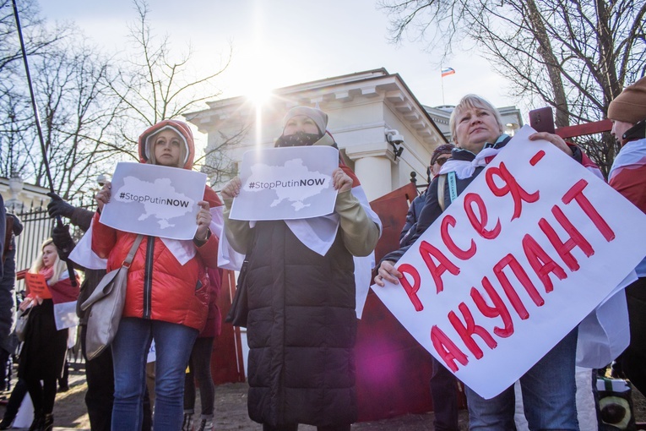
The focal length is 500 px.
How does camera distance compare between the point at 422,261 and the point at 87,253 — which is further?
the point at 87,253

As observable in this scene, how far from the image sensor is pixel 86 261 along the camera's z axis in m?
3.03

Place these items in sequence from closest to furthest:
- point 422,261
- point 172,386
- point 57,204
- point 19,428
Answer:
point 422,261
point 172,386
point 57,204
point 19,428

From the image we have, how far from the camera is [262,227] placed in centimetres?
258

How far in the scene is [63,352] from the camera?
4.58 metres

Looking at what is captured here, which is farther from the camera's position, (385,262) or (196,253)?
(196,253)

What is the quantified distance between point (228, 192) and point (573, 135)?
7.65ft

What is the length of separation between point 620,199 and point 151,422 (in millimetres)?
3161

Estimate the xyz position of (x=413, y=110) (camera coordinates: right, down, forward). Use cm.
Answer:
(260, -302, 1442)

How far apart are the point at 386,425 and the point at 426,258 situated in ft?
8.50

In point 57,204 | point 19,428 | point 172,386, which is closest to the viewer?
point 172,386

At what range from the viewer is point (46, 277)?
478 cm

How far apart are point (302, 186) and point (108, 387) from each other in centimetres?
185

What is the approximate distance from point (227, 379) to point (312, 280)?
524cm

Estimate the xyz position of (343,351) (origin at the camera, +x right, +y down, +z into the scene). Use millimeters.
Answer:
(95, 634, 2344)

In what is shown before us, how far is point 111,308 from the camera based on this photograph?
2576 mm

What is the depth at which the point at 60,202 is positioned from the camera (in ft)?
10.4

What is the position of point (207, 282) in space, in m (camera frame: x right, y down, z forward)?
(-0.68, 0.40, 2.95)

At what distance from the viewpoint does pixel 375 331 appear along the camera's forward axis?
169 inches

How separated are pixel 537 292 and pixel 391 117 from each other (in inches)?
486

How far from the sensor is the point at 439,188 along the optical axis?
2.28 metres

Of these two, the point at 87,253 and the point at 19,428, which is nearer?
the point at 87,253

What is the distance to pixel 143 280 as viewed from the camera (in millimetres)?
2691
